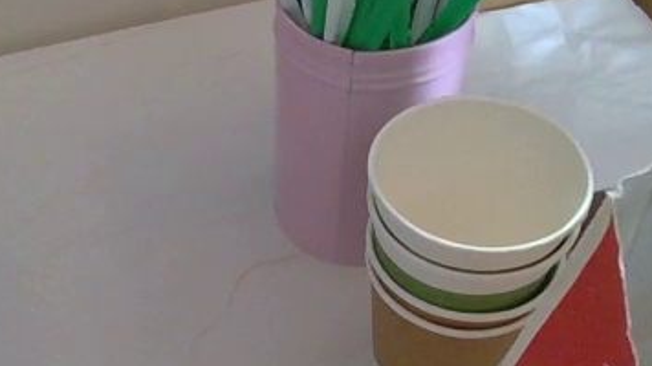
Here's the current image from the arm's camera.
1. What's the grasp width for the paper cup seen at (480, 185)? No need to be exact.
About 0.09 m
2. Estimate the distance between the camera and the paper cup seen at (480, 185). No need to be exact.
About 0.32 m
